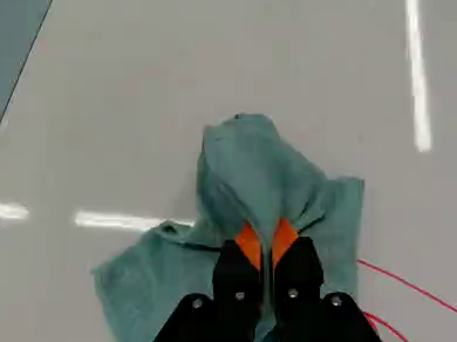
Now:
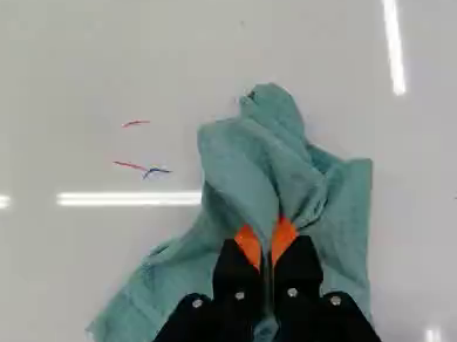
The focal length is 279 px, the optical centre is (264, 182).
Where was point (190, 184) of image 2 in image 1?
hidden
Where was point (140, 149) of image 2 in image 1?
hidden
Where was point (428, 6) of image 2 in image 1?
out of view
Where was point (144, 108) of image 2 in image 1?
hidden
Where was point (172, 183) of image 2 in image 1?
hidden
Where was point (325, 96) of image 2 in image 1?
[452, 229]
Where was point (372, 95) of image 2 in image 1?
out of view
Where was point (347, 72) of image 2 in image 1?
out of view
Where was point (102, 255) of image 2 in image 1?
out of view
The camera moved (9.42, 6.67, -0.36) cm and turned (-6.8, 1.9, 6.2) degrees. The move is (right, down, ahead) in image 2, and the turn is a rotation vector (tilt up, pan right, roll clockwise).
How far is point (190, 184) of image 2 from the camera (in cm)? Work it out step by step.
In image 1: hidden, so can't triangulate
Estimated depth ≈ 21.8 cm
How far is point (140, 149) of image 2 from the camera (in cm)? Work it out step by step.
In image 1: hidden, so can't triangulate
Estimated depth ≈ 22.4 cm
